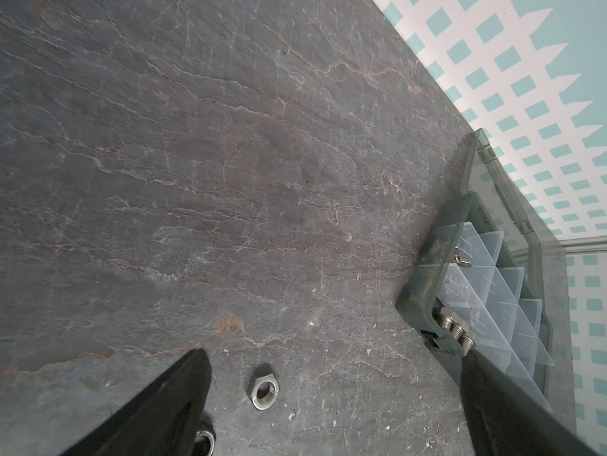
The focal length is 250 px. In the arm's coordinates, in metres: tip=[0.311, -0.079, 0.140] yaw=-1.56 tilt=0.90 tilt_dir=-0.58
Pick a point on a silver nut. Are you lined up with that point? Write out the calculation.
Silver nut: at (263, 387)
Spot straight below the gripper: (232, 325)
Gap right in the image ≈ 0.027 m
Gap up in the image ≈ -0.045 m
Image right, in the arm's axes = (cos(yaw), sin(yaw)) = (cos(-1.56), sin(-1.56)) = (0.011, -1.000)
Image up, in the arm's axes = (-sin(yaw), cos(yaw)) = (1.000, 0.011)
Move = gap right × image right + gap up × image up = 0.027 × (0.011, -1.000) + (-0.045) × (1.000, 0.011) = (-0.045, -0.027) m
Goal = tip + move = (0.311, -0.079) + (-0.045, -0.027) = (0.266, -0.106) m
Distance to move = √((-0.045)² + (-0.027)²) = 0.052 m
Lined up (within 0.02 m)? 0.052 ≥ 0.02, so no
